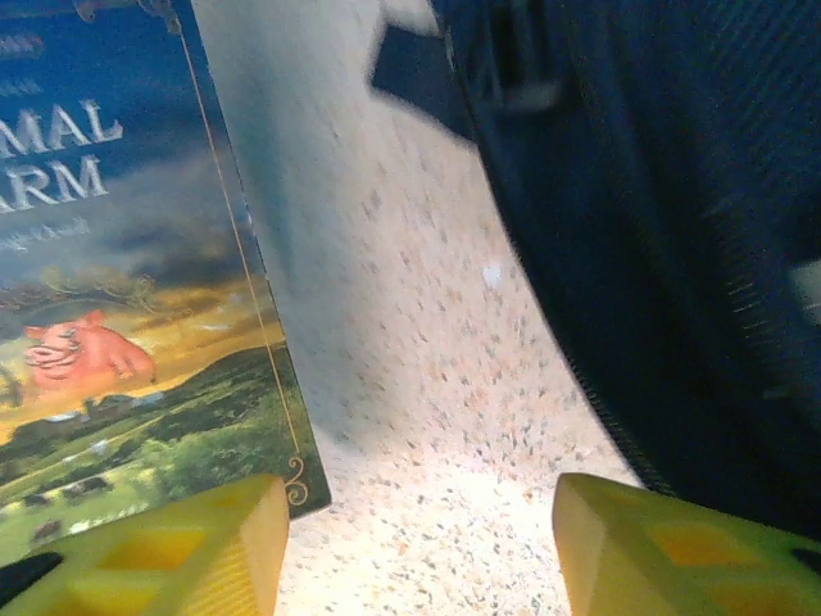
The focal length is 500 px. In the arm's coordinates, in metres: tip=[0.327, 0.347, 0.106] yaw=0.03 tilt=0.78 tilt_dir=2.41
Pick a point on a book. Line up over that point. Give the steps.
Book: pixel (149, 388)
Where the gripper would land: (575, 427)
Offset right in the picture ≈ -0.120 m
Offset up in the picture ≈ 0.014 m
Picture right, in the arm's axes = (cos(yaw), sin(yaw)) = (cos(0.03), sin(0.03)) = (1.000, 0.030)
Picture up, in the arm's axes = (-sin(yaw), cos(yaw)) = (-0.030, 1.000)
Move = offset right × picture right + offset up × picture up = -0.120 × (1.000, 0.030) + 0.014 × (-0.030, 1.000) = (-0.120, 0.010) m
New position = tip + move = (0.327, 0.347) + (-0.120, 0.010) = (0.207, 0.357) m
Length of the move = √((-0.120)² + 0.010²) = 0.120 m
Lined up before moving (within 0.02 m)? 0.120 ≥ 0.02, so no
